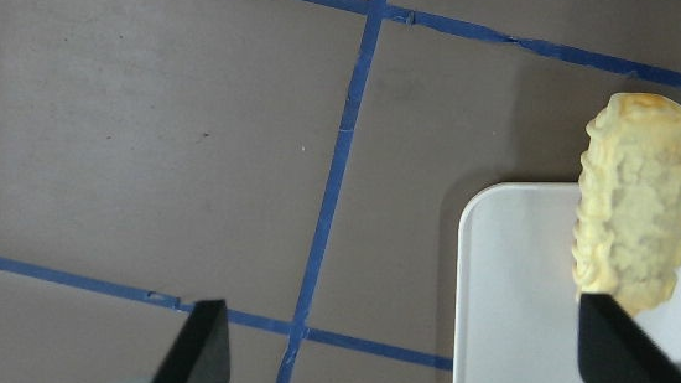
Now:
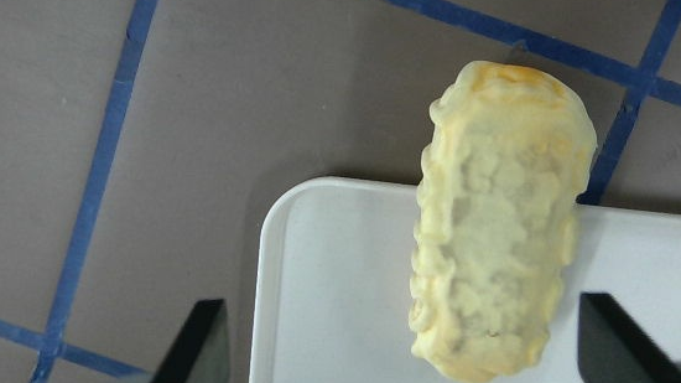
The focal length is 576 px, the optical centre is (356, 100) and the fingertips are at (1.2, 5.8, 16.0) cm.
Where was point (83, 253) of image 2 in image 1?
[320, 258]
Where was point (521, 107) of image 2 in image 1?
[656, 123]
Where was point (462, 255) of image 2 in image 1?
[619, 227]
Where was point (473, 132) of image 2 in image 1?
[624, 143]
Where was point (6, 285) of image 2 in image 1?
[262, 289]
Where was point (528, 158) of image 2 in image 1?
[663, 157]
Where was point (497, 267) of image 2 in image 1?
[643, 233]
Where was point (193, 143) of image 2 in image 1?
[399, 169]
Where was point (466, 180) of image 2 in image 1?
[620, 176]
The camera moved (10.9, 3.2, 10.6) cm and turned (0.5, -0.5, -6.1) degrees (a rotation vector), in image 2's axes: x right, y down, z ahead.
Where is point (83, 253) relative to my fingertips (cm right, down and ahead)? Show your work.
Same point in image 1: (320, 258)
Lens distortion: small
Corrected for the turn = (320, 258) rotated by (-0.5, 0.5, 6.1) degrees = (308, 259)
Disparity in x = 308 − 83 = 225 px
Pixels from centre = 308 − 356 = -48 px
Depth = (focal length × move right − pixels from centre × move ahead) ÷ disparity = (576 × 10.9 − (-48) × 10.6) ÷ 225 = (6278.4 − (-508.8)) ÷ 225 = 6787.2 ÷ 225 = 30.2 cm
Right of the camera = (x − centre x) × depth ÷ focal length = (83 − 356) × 30.2 ÷ 576 = -14.3 cm
Down from the camera = (y − centre y) × depth ÷ focal length = (253 − 100) × 30.2 ÷ 576 = 8.0 cm
From the fingertips = (right, down, depth) − fingertips = (-14.3, 8.0, 30.2) − (1.2, 5.8, 16.0) = (-15.5, 2.2, 14.2) cm
Between the fingers? no
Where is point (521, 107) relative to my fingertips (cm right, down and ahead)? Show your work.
Same point in image 1: (656, 123)
Lens distortion: small
Corrected for the turn = (656, 123) rotated by (-0.5, 0.5, 6.1) degrees = (658, 160)
Disparity in x = 658 − 521 = 137 px
Pixels from centre = 658 − 356 = 302 px
Depth = (focal length × move right − pixels from centre × move ahead) ÷ disparity = (576 × 10.9 − 302 × 10.6) ÷ 137 = (6278.4 − 3201.2) ÷ 137 = 3077.2 ÷ 137 = 22.5 cm
Right of the camera = (x − centre x) × depth ÷ focal length = (521 − 356) × 22.5 ÷ 576 = 6.4 cm
Down from the camera = (y − centre y) × depth ÷ focal length = (107 − 100) × 22.5 ÷ 576 = 0.3 cm
From the fingertips = (right, down, depth) − fingertips = (6.4, 0.3, 22.5) − (1.2, 5.8, 16.0) = (5.2, -5.5, 6.5) cm
Between the fingers? no
